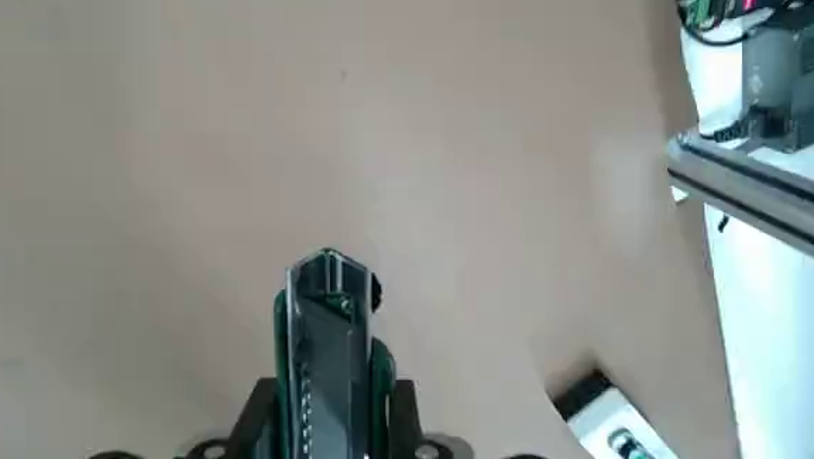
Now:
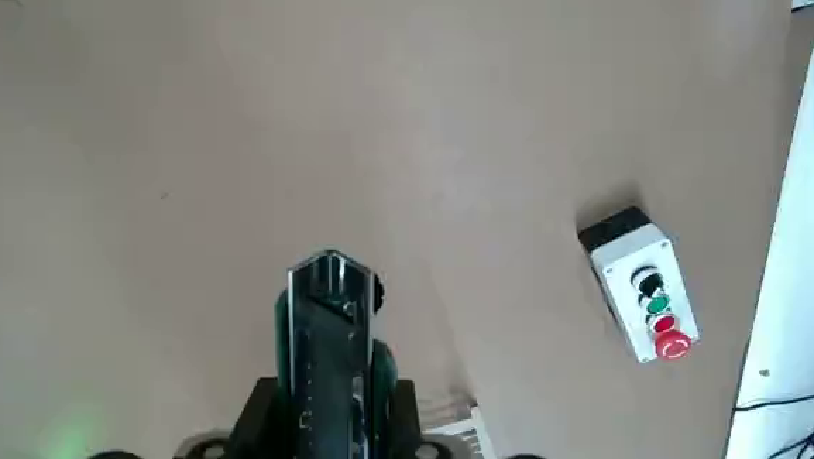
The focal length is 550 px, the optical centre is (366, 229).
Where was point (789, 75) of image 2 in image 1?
[694, 241]
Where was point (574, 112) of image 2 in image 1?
[520, 316]
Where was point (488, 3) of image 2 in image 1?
[423, 261]
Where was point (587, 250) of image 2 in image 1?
[564, 418]
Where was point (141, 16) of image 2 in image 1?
[130, 346]
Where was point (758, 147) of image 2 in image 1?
[688, 297]
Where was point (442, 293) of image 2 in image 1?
out of view
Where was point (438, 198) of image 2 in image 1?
hidden
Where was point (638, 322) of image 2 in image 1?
out of view
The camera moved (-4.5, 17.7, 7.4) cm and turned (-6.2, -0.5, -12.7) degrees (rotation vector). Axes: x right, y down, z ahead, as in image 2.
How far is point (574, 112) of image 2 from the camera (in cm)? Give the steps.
Same point in image 1: (520, 316)
Lens distortion: small
Corrected for the turn = (520, 316) rotated by (6.2, 0.5, 12.7) degrees = (507, 288)
Shift in y = 288 - 112 = 176 px
Pixels from centre = 288 - 229 = 59 px
Depth = (focal length * move down - pixels from centre * move ahead) / shift = (550 * 17.7 - 59 * 7.4) / 176 = (9735 - 436.6) / 176 = 9298.4 / 176 = 52.8 cm
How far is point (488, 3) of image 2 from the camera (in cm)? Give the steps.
Same point in image 1: (423, 261)
Lens distortion: small
Corrected for the turn = (423, 261) rotated by (6.2, 0.5, 12.7) degrees = (426, 214)
Shift in y = 214 - 3 = 211 px
Pixels from centre = 214 - 229 = -15 px
Depth = (focal length * move down - pixels from centre * move ahead) / shift = (550 * 17.7 - (-15) * 7.4) / 211 = (9735 - (-111)) / 211 = 9846 / 211 = 46.7 cm
